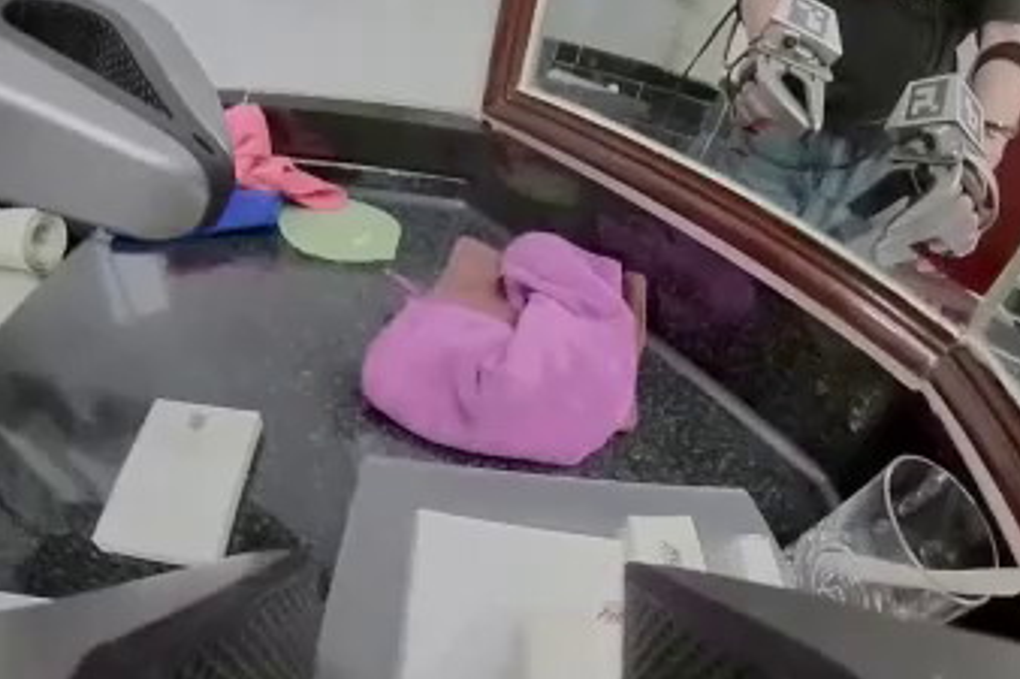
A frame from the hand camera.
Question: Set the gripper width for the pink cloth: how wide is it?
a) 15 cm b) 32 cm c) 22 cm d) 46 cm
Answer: a

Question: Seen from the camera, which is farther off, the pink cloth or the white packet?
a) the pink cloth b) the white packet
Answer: a

